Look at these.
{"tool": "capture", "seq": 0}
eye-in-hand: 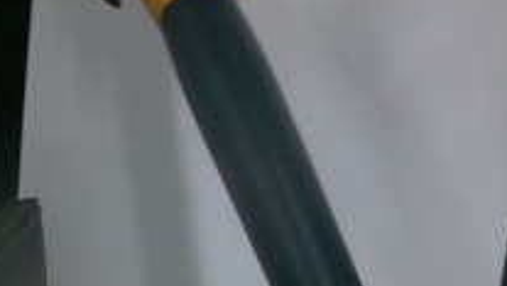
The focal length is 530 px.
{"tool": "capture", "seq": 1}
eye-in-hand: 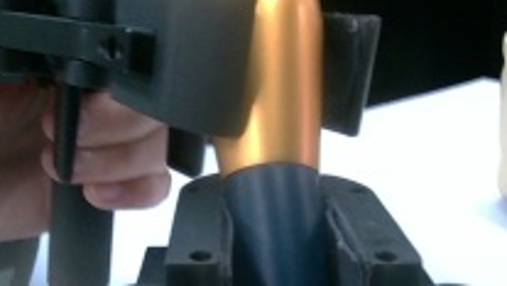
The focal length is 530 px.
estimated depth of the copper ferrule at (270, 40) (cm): 8.5
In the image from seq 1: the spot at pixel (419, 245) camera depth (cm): 32.2
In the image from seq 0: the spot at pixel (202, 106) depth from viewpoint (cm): 10.0
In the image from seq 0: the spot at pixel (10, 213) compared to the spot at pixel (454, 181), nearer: spot at pixel (10, 213)
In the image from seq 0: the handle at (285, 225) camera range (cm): 8.9
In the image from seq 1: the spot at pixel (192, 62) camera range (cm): 9.0
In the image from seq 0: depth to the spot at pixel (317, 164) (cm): 19.5
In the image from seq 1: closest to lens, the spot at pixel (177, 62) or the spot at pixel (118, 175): spot at pixel (177, 62)
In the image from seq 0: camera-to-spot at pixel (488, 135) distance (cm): 19.9
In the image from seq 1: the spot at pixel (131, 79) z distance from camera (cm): 10.3
